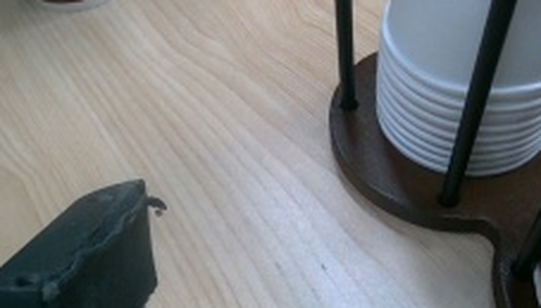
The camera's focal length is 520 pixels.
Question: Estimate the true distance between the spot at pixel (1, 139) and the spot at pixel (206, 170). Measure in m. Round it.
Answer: About 0.11 meters

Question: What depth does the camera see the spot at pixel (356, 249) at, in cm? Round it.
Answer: About 20 centimeters

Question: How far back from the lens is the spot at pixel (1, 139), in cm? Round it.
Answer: About 26 centimeters

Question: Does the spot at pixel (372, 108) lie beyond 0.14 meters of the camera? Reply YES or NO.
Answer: YES

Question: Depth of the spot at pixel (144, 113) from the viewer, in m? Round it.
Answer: About 0.27 meters

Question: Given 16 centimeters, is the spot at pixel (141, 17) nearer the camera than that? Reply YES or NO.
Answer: NO

